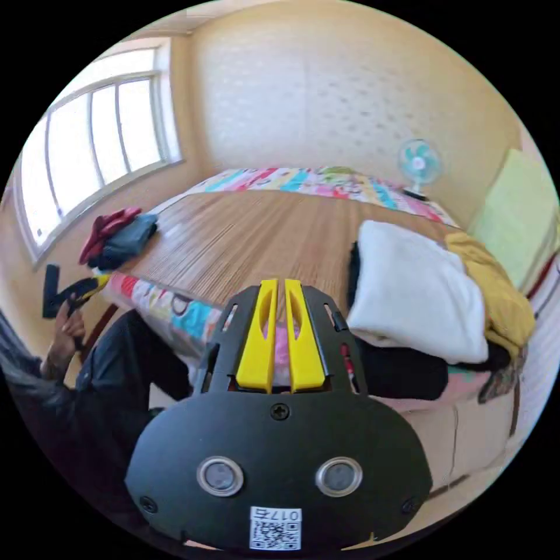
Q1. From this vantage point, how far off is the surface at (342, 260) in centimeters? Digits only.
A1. 46.1

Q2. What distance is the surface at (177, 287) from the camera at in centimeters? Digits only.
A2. 41.7

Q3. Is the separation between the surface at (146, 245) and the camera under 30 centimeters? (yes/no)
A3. No.

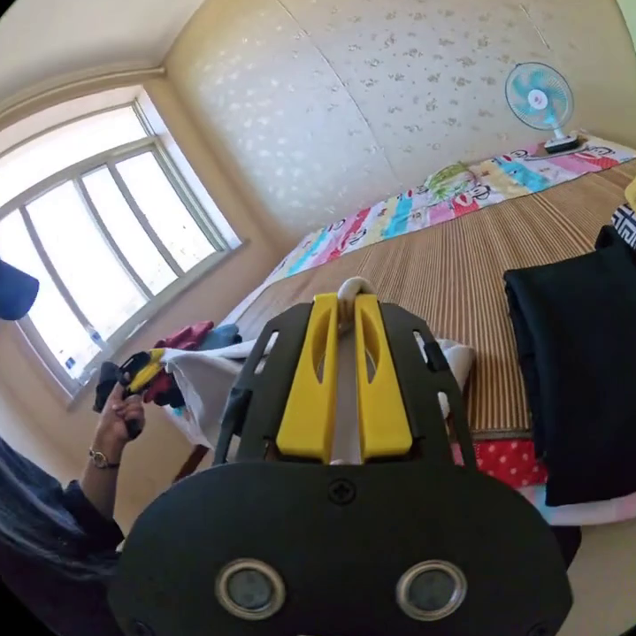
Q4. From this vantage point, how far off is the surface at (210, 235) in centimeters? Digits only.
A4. 216.6

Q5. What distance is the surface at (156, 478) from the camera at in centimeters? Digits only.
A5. 131.0

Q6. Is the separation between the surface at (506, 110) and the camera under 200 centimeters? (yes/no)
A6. Yes.

